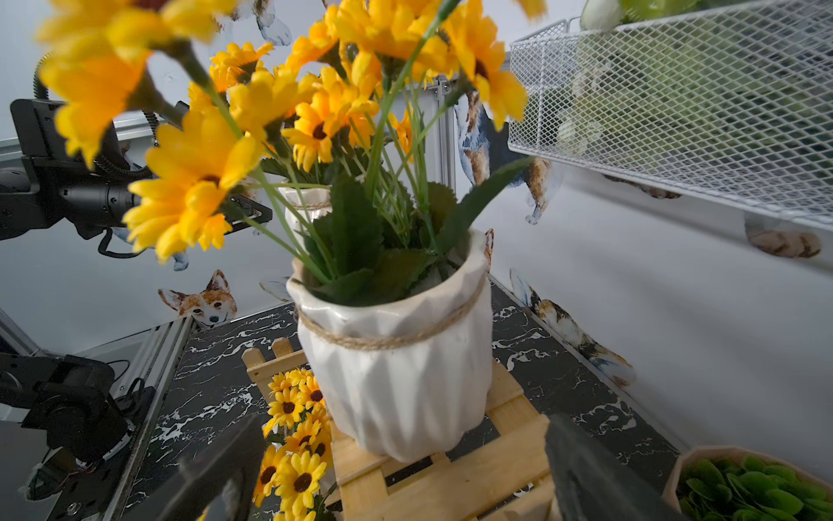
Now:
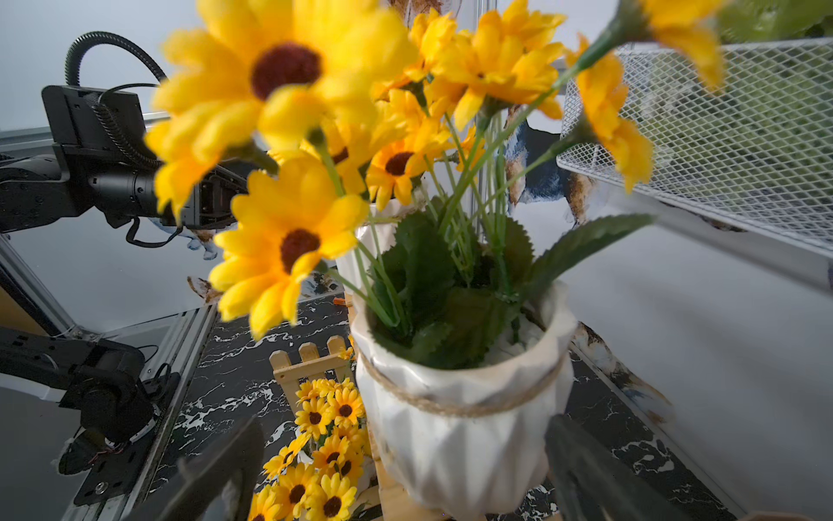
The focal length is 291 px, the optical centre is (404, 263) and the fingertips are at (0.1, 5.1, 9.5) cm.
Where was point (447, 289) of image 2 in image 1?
[378, 246]
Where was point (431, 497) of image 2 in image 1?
[370, 435]
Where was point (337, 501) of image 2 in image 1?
[308, 477]
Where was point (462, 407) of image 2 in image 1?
[380, 339]
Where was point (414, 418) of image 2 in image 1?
[343, 358]
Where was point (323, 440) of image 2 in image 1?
[296, 426]
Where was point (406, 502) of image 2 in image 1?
[354, 450]
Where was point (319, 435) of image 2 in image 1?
[293, 422]
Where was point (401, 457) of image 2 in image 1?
[340, 402]
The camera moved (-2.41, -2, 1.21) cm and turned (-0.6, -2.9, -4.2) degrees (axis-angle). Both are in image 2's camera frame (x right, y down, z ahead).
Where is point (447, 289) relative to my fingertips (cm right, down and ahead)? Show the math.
In image 1: (378, 246)
Lens distortion: small
Without the rotation = (378, 246) rotated by (0.6, 2.9, 4.2) degrees = (394, 242)
Disparity in x = 394 − 447 = -53 px
Pixels from centre = 394 − 404 = -10 px
Depth = (focal length × move right − pixels from centre × move ahead) ÷ disparity = (291 × (-2.41) − (-10) × 1.21) ÷ (-53) = (-701.31 − (-12.1)) ÷ (-53) = -689.21 ÷ (-53) = 13.0 cm
Right of the camera = (x − centre x) × depth ÷ focal length = (447 − 404) × 13.0 ÷ 291 = 1.9 cm
Down from the camera = (y − centre y) × depth ÷ focal length = (289 − 263) × 13.0 ÷ 291 = 1.2 cm
From the fingertips = (right, down, depth) − fingertips = (1.9, 1.2, 13.0) − (0.1, 5.1, 9.5) = (1.8, -3.9, 3.5) cm
Between the fingers? no
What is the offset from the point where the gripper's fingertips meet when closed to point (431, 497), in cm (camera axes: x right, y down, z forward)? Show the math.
In image 1: (370, 435)
Lens distortion: small
Without the rotation = (370, 435) rotated by (0.6, 2.9, 4.2) degrees = (373, 428)
Disparity in y = 428 − 497 = -69 px
Pixels from centre = 428 − 263 = 165 px
Depth = (focal length × move down − pixels from centre × move ahead) ÷ disparity = (291 × (-2) − 165 × 1.21) ÷ (-69) = (-582 − 199.65) ÷ (-69) = -781.65 ÷ (-69) = 11.3 cm
Right of the camera ≈ 1.0 cm
Down from the camera ≈ 8.5 cm
From the fingertips = (right, down, depth) − fingertips = (1.0, 8.5, 11.3) − (0.1, 5.1, 9.5) = (0.9, 3.4, 1.8) cm
Between the fingers? no
